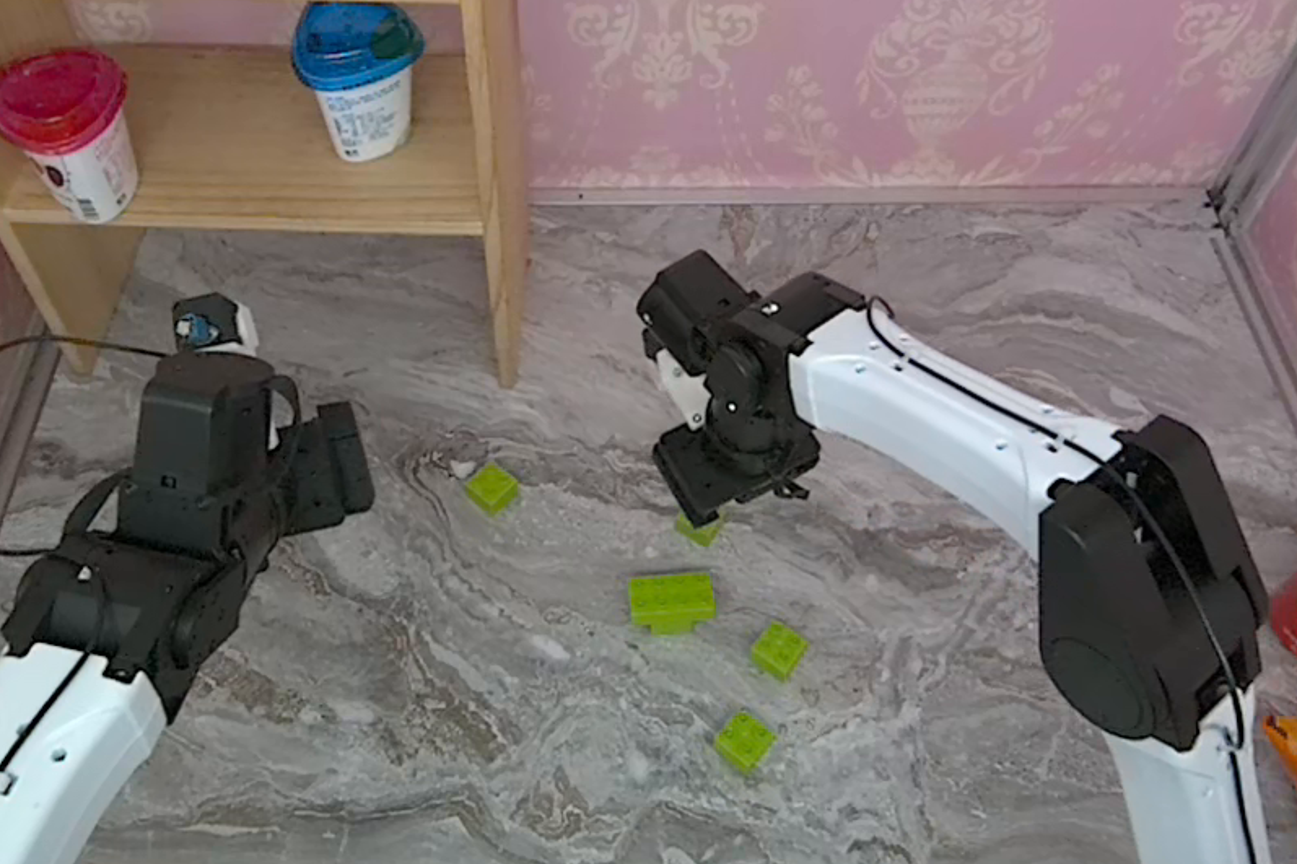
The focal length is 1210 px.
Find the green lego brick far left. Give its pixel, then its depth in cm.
(493, 488), 99.8 cm
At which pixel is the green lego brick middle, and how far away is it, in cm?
(780, 650), 90.5 cm
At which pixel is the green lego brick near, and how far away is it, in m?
(746, 741), 0.868 m
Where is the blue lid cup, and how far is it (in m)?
(360, 77), 0.881 m
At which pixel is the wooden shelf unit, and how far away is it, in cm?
(101, 70), 86.5 cm
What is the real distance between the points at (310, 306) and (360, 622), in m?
0.332
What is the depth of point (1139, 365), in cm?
109.7
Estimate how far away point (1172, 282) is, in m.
1.161
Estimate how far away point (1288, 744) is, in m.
0.833
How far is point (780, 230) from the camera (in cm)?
120.9
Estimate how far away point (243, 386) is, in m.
0.586
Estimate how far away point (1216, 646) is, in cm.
55.7
